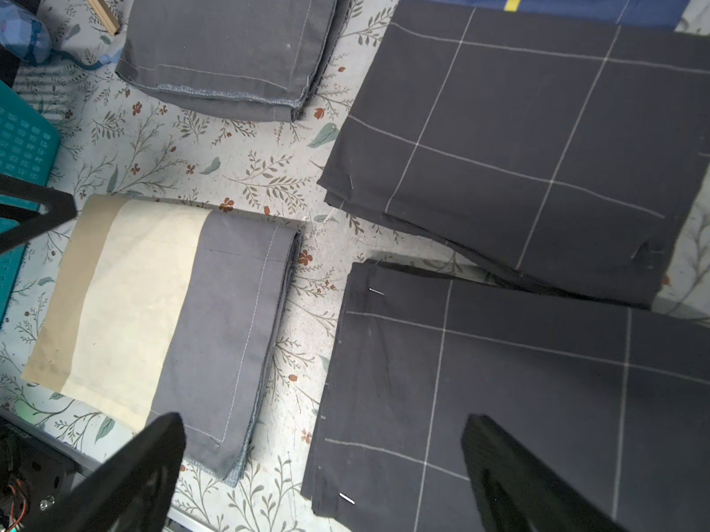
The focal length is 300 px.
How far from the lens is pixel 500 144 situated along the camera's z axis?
23.3cm

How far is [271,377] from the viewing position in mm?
267

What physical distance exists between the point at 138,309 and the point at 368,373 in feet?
0.774

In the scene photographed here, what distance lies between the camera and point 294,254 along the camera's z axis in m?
0.271

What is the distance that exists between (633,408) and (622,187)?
0.417 ft

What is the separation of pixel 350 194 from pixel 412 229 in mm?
57

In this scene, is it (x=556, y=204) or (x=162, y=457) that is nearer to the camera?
(x=162, y=457)

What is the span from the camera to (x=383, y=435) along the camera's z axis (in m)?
0.221

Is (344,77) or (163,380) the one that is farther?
(344,77)

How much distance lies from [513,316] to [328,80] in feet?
0.855

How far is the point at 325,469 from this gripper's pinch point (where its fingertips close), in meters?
0.155

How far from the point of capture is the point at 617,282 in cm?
20.5

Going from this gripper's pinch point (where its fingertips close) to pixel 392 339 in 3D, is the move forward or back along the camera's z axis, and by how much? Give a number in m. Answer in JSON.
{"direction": "forward", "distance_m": 0.132}

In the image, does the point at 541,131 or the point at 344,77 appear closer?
the point at 541,131

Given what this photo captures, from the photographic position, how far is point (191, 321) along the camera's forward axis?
0.270 meters

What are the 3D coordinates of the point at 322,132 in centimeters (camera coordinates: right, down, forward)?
(-3.4, -12.3, 29.1)

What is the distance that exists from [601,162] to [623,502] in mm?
191

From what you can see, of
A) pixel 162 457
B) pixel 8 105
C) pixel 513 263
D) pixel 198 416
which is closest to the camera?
pixel 162 457

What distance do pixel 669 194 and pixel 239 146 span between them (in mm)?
347

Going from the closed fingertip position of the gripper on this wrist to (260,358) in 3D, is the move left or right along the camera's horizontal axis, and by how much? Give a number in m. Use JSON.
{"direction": "left", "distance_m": 0.072}

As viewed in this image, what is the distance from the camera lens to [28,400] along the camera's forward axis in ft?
1.045

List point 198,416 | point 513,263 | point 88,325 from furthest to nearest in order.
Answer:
1. point 88,325
2. point 198,416
3. point 513,263

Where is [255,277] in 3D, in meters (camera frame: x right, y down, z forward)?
(-0.090, 0.010, 0.260)

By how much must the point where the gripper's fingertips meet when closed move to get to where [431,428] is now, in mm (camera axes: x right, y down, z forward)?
(61, 57, 120)

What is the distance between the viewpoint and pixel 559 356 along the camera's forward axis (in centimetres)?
20.0

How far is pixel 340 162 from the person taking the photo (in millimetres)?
251

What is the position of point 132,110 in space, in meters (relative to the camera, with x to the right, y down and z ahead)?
(-0.285, -0.186, 0.351)
